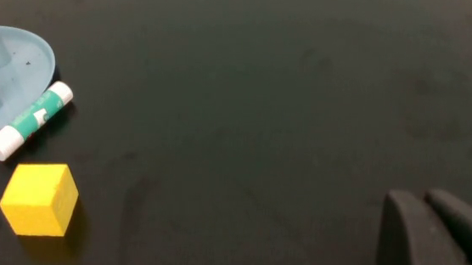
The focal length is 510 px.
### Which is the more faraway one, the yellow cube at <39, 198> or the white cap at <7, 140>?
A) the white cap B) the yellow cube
A

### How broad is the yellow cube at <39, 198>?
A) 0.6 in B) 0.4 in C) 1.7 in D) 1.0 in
C

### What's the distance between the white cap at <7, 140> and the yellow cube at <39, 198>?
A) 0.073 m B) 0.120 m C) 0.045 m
A

